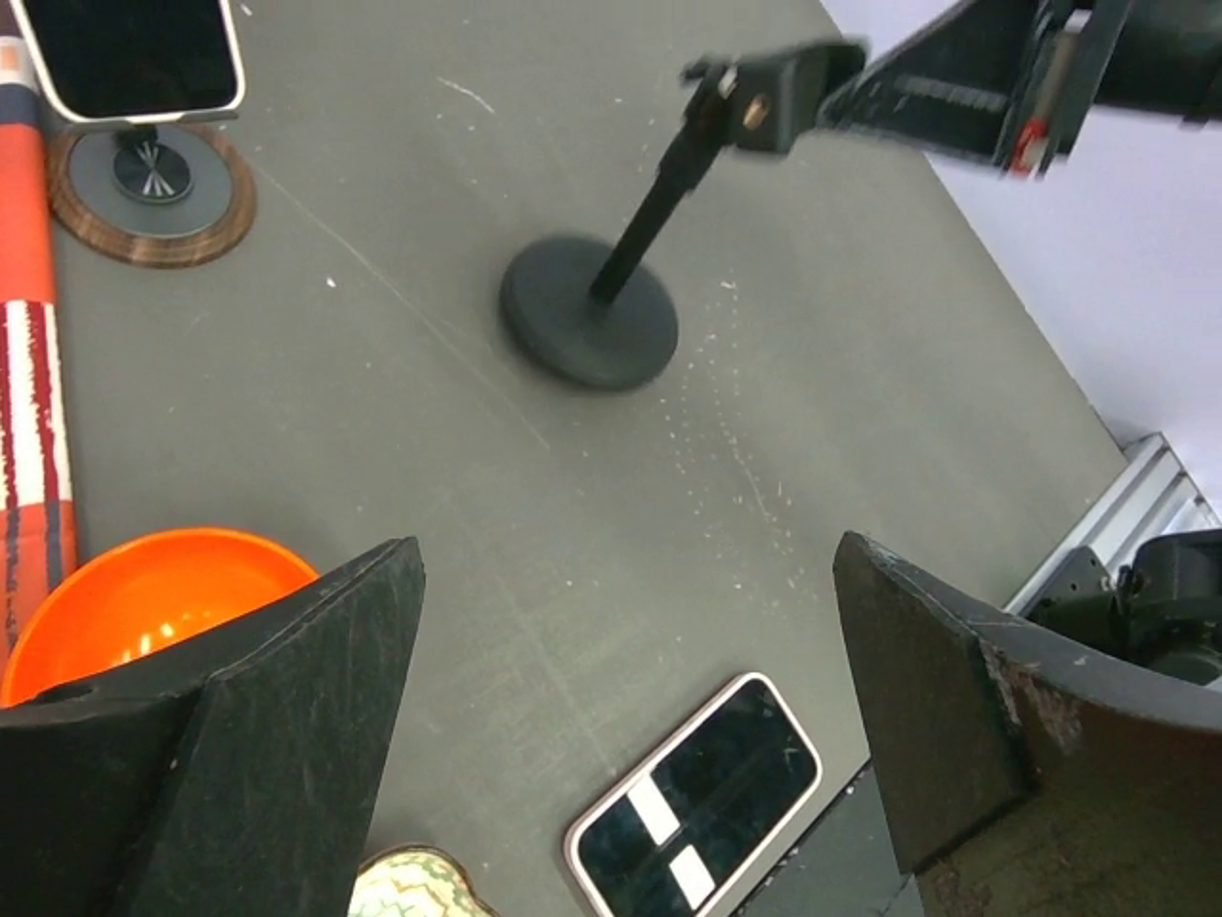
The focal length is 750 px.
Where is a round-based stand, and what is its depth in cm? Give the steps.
Position in the image: (613, 344)
Edge pixels: (506, 272), (672, 355)
Span in pixels = sqrt((672 - 506)^2 + (355 - 272)^2) = 186 px
True span: about 11.3 cm
Depth = focal length * true span / span in pixels = 750 * 11.3 / 186 = 45.6 cm
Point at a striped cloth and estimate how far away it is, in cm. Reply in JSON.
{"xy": [35, 486], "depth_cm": 30.5}
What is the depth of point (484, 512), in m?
0.403
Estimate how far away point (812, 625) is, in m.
0.473
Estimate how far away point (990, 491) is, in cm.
59.5
